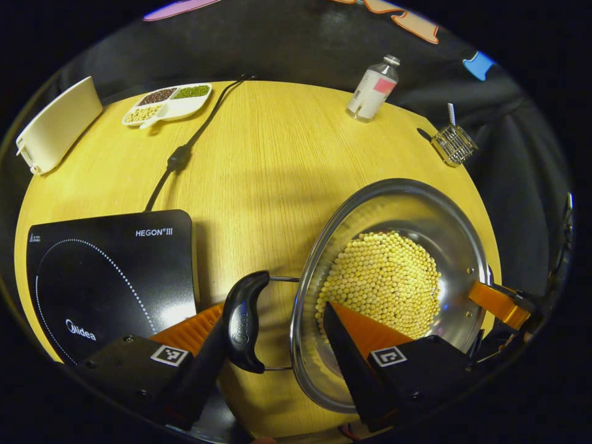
- Taking depth into account, what's the distance between the point at (200, 354) and the steel pot located at (398, 203)? A rough figure will do. Don't use digits.
- Two hundred twelve millimetres
- Work out which of the point at (164, 290) and the steel pot located at (398, 203) is closer to the camera.
- The point at (164, 290)
- Which has the lower depth value, the point at (246, 117) or the point at (397, 224)?
- The point at (397, 224)
- How far from the camera would you say the point at (152, 96) is? A rough figure will do. Don't use digits.
- Two hundred forty-five millimetres
- Estimate, in the real 3D scene, the distance from the point at (246, 117) to the point at (164, 290). A rough figure will do. Don't use digits.
- Three hundred one millimetres
